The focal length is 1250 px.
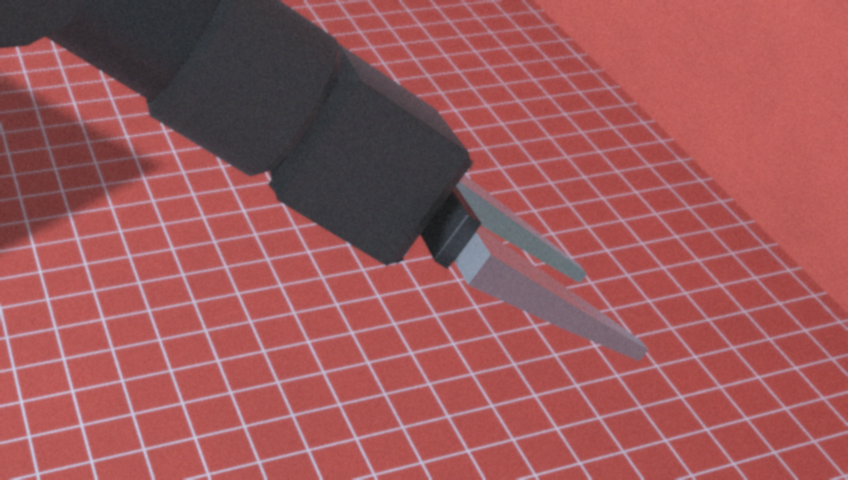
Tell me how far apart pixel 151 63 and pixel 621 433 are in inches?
15.72

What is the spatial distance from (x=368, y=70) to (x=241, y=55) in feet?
0.184

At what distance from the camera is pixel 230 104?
0.378 metres

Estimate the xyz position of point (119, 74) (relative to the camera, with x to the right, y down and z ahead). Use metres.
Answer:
(-0.093, -0.051, 0.381)

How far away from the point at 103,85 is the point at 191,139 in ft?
1.860

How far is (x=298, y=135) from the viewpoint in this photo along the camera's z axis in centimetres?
38.7

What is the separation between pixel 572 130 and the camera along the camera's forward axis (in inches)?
36.85

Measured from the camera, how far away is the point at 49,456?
0.638 m

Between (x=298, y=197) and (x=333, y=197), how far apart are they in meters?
0.011

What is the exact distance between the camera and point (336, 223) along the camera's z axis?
1.309ft

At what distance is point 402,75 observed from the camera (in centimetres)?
98.0

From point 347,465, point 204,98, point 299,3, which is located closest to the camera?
point 204,98

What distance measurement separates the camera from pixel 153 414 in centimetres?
66.8

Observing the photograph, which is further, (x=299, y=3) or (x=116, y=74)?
(x=299, y=3)

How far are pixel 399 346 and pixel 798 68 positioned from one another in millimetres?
311

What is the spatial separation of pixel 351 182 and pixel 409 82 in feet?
1.926

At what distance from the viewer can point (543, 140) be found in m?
0.921

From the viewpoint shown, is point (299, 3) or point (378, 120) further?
point (299, 3)

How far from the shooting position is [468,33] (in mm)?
1046

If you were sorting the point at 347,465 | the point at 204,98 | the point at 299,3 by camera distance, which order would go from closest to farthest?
the point at 204,98, the point at 347,465, the point at 299,3

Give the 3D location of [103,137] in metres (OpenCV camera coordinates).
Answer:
(-0.225, -0.072, 0.875)

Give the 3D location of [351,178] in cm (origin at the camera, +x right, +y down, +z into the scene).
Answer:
(-2.3, -1.9, 39.4)
